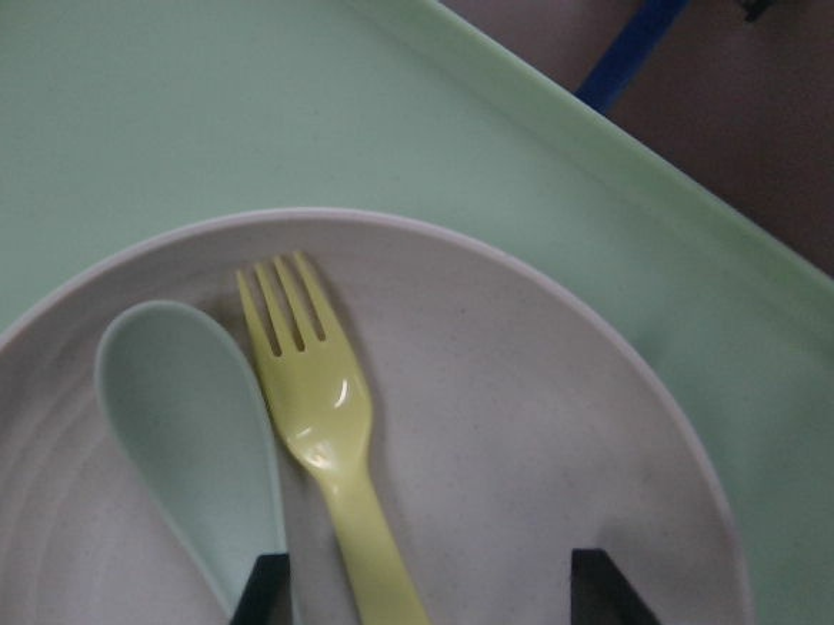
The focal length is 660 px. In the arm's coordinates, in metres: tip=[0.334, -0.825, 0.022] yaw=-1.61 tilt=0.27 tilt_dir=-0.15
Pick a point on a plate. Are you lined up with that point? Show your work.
Plate: at (530, 443)
Where the gripper would land: (423, 571)
Offset right in the image ≈ 0.031 m
Offset up in the image ≈ 0.033 m
Image right, in the arm's axes = (cos(yaw), sin(yaw)) = (cos(-1.61), sin(-1.61)) = (-0.039, -0.999)
Image up, in the arm's axes = (-sin(yaw), cos(yaw)) = (0.999, -0.039)
Move = offset right · image right + offset up · image up = 0.031 · (-0.039, -0.999) + 0.033 · (0.999, -0.039) = (0.032, -0.032) m
New position = tip + move = (0.334, -0.825) + (0.032, -0.032) = (0.366, -0.857) m
Distance to move = √(0.032² + (-0.032)²) = 0.045 m
Lined up (within 0.02 m)? 0.045 ≥ 0.02, so no
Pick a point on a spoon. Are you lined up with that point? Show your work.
Spoon: at (179, 391)
Where the gripper would land: (423, 571)
Offset right in the image ≈ -0.063 m
Offset up in the image ≈ 0.049 m
Image right, in the arm's axes = (cos(yaw), sin(yaw)) = (cos(-1.61), sin(-1.61)) = (-0.039, -0.999)
Image up, in the arm's axes = (-sin(yaw), cos(yaw)) = (0.999, -0.039)
Move = offset right · image right + offset up · image up = -0.063 · (-0.039, -0.999) + 0.049 · (0.999, -0.039) = (0.051, 0.061) m
New position = tip + move = (0.334, -0.825) + (0.051, 0.061) = (0.385, -0.764) m
Distance to move = √(0.051² + 0.061²) = 0.080 m
Lined up (within 0.02 m)? 0.080 ≥ 0.02, so no
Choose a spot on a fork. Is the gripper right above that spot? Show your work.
Fork: at (309, 370)
Where the gripper would land: (423, 571)
Offset right in the image ≈ -0.029 m
Offset up in the image ≈ 0.053 m
Image right, in the arm's axes = (cos(yaw), sin(yaw)) = (cos(-1.61), sin(-1.61)) = (-0.039, -0.999)
Image up, in the arm's axes = (-sin(yaw), cos(yaw)) = (0.999, -0.039)
Move = offset right · image right + offset up · image up = -0.029 · (-0.039, -0.999) + 0.053 · (0.999, -0.039) = (0.054, 0.027) m
New position = tip + move = (0.334, -0.825) + (0.054, 0.027) = (0.388, -0.798) m
Distance to move = √(0.054² + 0.027²) = 0.060 m
Lined up (within 0.02 m)? 0.060 ≥ 0.02, so no
